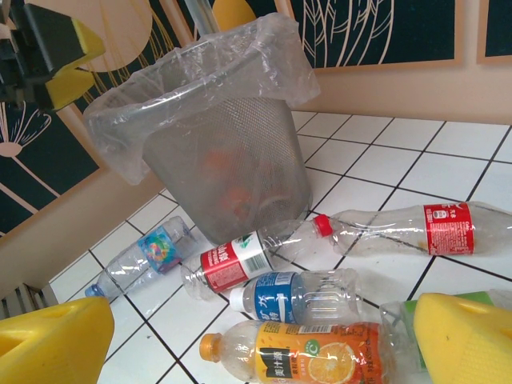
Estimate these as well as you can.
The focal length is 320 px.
<question>To crop away whatever lies beyond the long red-capped bottle at 400,228, on the side opposite the blue-labelled bottle at 280,294, which edge of the image would you trim, left or right?
[A] right
[B] left</question>
<answer>[A]</answer>
<question>Which should a helper touch first if told to work through the objects from right to left in this photo, the orange juice bottle at 316,352 or the long red-capped bottle at 400,228?
[A] the orange juice bottle
[B] the long red-capped bottle</question>
<answer>[B]</answer>
<question>Trimming the image from the top edge downward, which of the long red-capped bottle at 400,228 or the orange juice bottle at 316,352 stays visible longer?
[A] the long red-capped bottle
[B] the orange juice bottle</question>
<answer>[B]</answer>
